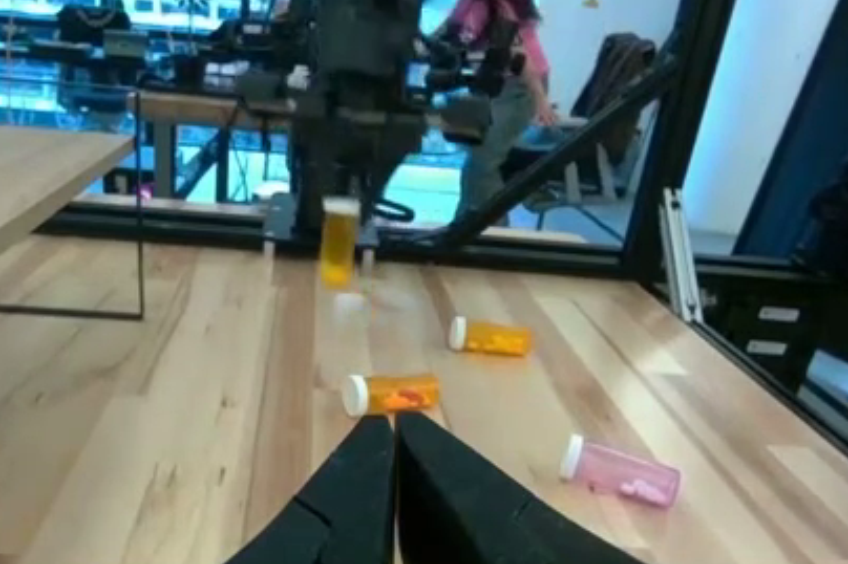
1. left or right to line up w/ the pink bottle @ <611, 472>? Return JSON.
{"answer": "right"}
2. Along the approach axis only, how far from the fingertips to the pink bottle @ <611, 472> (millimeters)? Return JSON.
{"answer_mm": 252}
